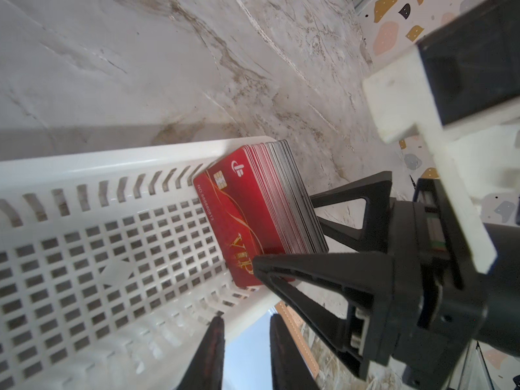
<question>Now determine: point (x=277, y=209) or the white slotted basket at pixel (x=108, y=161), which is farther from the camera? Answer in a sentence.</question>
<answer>Point (x=277, y=209) lies farther out.</answer>
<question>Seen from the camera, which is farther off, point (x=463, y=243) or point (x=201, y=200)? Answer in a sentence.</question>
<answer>Point (x=201, y=200) is the more distant one.</answer>
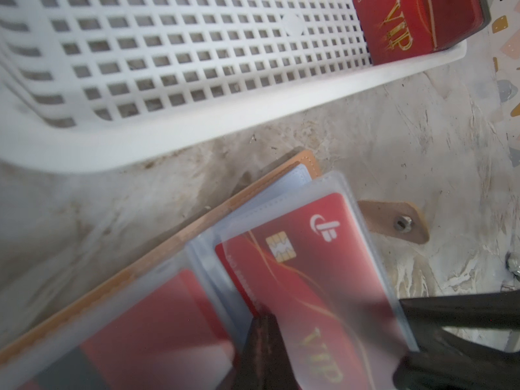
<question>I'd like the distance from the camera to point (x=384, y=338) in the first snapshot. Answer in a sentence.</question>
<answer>I'd say 0.092 m.</answer>
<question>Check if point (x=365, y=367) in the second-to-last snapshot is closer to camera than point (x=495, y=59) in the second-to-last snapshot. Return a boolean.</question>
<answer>False</answer>
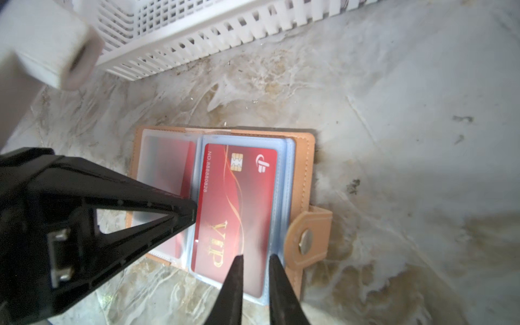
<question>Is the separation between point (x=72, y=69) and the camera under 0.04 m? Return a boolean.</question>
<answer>False</answer>
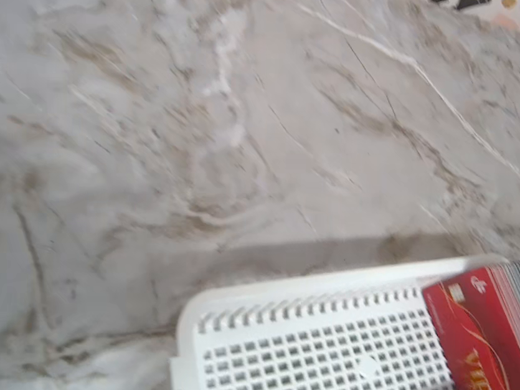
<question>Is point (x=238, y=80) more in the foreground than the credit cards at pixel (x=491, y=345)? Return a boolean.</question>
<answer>False</answer>
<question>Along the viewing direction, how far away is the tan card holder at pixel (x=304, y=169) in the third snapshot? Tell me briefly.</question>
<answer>Roughly 0.109 m from the viewpoint.</answer>
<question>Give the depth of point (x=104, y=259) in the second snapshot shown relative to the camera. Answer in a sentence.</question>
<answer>It's about 0.076 m away.</answer>
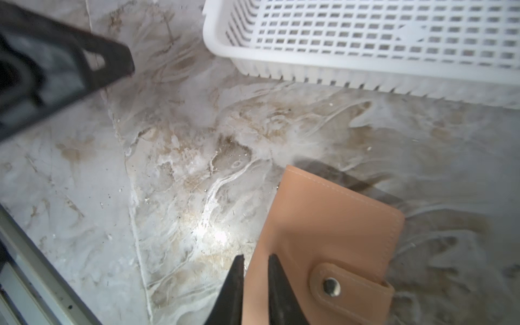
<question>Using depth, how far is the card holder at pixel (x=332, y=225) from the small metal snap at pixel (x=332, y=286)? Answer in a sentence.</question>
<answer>That's roughly 0.032 m.</answer>
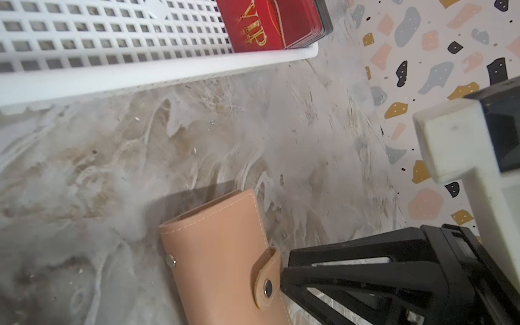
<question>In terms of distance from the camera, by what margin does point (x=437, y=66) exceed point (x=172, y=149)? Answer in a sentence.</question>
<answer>My estimate is 0.424 m.</answer>
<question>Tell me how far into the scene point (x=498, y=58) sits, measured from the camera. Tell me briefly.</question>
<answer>Depth: 0.543 m.</answer>
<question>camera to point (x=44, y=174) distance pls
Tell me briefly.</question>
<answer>0.099 m from the camera.</answer>
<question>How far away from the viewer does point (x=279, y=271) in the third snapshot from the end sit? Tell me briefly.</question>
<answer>Looks like 0.294 m.</answer>
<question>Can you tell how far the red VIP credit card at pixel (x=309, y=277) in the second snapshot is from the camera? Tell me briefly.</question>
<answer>0.080 m, roughly.</answer>
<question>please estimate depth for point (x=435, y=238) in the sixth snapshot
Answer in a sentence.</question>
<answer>The camera is 0.181 m from point (x=435, y=238) in the sixth snapshot.</answer>
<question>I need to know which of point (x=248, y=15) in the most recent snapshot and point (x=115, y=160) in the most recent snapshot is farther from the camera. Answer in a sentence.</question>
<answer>The farther one is point (x=248, y=15) in the most recent snapshot.</answer>
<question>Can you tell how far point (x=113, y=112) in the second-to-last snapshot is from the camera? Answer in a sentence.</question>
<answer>The depth is 0.192 m.</answer>
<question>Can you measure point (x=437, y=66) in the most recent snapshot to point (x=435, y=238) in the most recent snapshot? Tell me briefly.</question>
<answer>Roughly 0.486 m.</answer>
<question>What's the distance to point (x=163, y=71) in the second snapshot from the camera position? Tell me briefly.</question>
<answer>0.091 m.</answer>
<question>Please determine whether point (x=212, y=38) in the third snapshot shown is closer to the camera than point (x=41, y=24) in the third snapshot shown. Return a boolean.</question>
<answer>False</answer>
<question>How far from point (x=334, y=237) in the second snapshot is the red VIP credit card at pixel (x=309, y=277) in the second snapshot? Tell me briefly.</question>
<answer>Best guess: 0.017 m.</answer>
